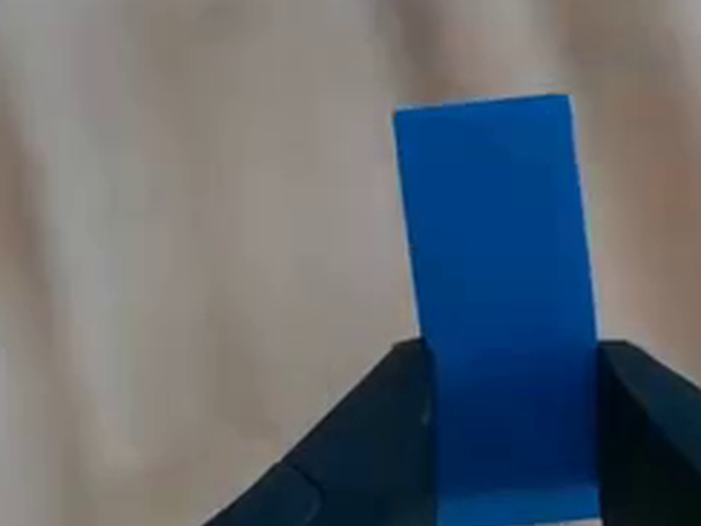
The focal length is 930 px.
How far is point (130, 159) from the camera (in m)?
0.218
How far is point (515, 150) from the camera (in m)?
0.098
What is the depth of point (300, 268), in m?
0.223
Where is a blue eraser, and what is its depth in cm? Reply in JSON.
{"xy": [501, 297], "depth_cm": 9.7}
